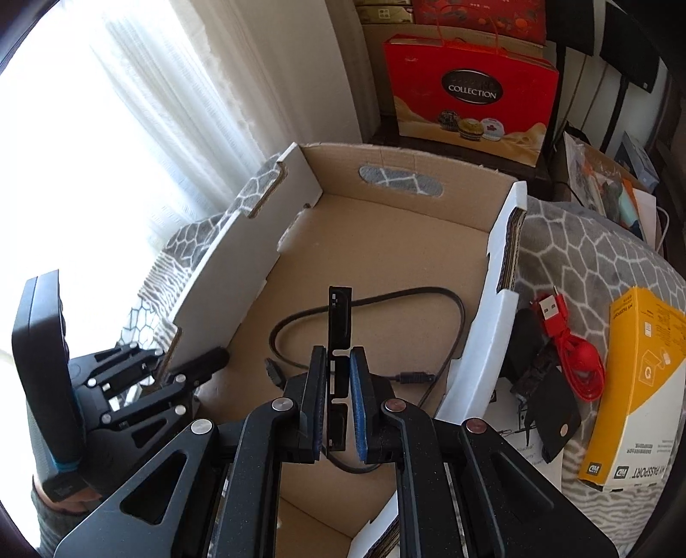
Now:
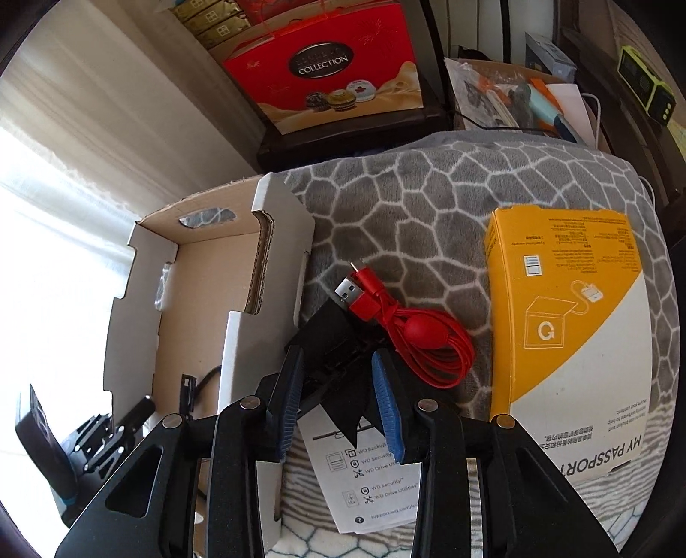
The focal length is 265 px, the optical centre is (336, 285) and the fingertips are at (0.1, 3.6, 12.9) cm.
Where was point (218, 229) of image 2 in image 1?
[401, 197]
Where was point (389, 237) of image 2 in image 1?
[557, 276]
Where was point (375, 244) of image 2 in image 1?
[548, 277]
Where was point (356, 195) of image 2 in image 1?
[536, 230]
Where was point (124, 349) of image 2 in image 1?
[221, 281]
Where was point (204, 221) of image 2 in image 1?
[389, 181]
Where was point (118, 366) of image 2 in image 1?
[203, 299]
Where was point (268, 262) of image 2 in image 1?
[515, 257]
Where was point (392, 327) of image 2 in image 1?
[562, 347]
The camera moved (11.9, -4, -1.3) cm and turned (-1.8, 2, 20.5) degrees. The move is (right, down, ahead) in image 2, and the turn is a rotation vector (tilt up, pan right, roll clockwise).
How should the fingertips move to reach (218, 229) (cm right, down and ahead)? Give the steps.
Match in image 1: (401, 197)
Lens distortion: too large to triangulate
Estimated depth ≈ 21.0 cm
Right of the camera ≈ -10.2 cm
Down from the camera ≈ -4.8 cm
Offset = (right, down, depth) - fingertips = (-10.2, -4.8, 21.0) - (0.1, 3.6, 12.9) = (-10.3, -8.4, 8.1) cm
Would closing now pinch that exact spot? no
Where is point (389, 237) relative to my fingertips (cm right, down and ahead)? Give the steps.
Match in image 1: (557, 276)
Lens distortion: too large to triangulate
Estimated depth ≈ 17.1 cm
Right of the camera = (x - centre x) * depth / focal length = (389 - 336) * 17.1 / 265 = 3.4 cm
Down from the camera = (y - centre y) * depth / focal length = (237 - 285) * 17.1 / 265 = -3.1 cm
Offset = (right, down, depth) - fingertips = (3.4, -3.1, 17.1) - (0.1, 3.6, 12.9) = (3.3, -6.7, 4.2) cm
Would closing now pinch that exact spot? no
